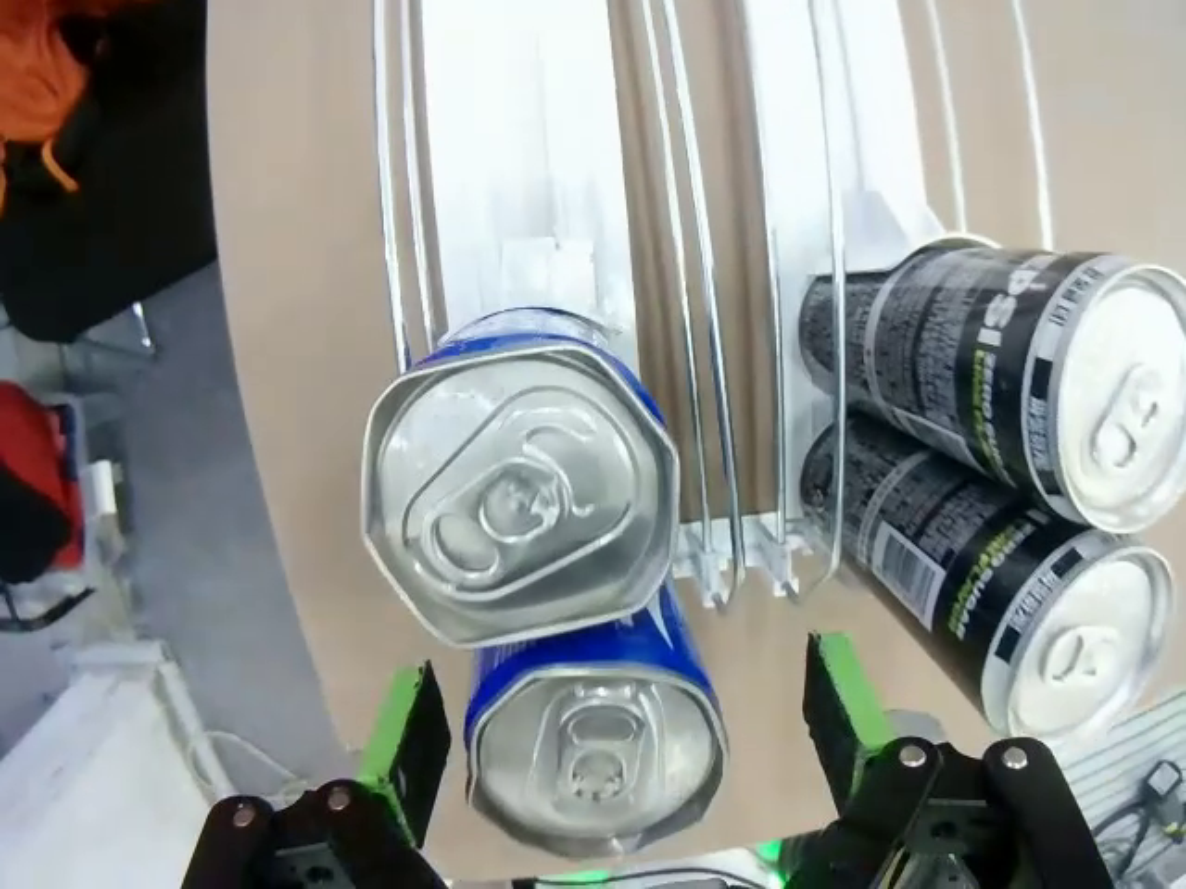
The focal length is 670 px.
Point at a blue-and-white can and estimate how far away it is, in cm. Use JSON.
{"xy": [521, 462], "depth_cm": 10.0}
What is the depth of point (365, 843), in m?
0.08
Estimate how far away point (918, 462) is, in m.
0.18
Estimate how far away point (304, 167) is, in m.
0.22
